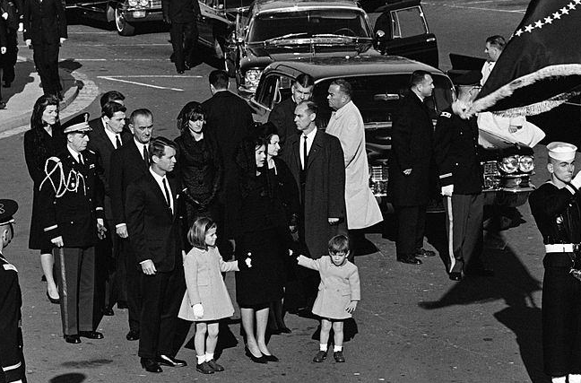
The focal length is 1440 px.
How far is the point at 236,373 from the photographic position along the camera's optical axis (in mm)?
11343

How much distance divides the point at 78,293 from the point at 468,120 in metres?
4.38

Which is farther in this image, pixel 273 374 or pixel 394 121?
pixel 394 121

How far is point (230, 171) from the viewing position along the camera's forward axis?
12.8m

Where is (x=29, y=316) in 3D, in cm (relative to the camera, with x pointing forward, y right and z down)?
(1286, -235, 112)

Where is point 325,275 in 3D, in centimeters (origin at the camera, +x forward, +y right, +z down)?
(1172, 29, 69)

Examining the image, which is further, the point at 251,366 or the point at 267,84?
the point at 267,84

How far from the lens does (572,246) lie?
1054 centimetres

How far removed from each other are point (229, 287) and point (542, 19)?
4540mm

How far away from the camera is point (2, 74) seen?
1025 inches

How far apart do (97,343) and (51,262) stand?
1.30 m

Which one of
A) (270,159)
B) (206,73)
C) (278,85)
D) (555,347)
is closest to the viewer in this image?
(555,347)

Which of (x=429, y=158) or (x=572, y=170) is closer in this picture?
(x=572, y=170)

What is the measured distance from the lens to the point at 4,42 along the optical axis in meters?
22.7

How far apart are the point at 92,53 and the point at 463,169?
54.0 feet

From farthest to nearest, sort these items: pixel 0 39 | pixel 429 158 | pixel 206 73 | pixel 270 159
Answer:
pixel 206 73, pixel 0 39, pixel 429 158, pixel 270 159

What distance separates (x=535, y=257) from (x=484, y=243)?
2.58 ft

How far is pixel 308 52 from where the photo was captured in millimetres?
21181

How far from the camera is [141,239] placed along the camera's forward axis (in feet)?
37.4

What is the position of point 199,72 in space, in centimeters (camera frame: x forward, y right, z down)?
(2669, -169, -221)

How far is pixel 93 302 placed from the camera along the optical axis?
12256 millimetres

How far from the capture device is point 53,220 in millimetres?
12172

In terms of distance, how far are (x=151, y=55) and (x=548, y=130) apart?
1169 cm
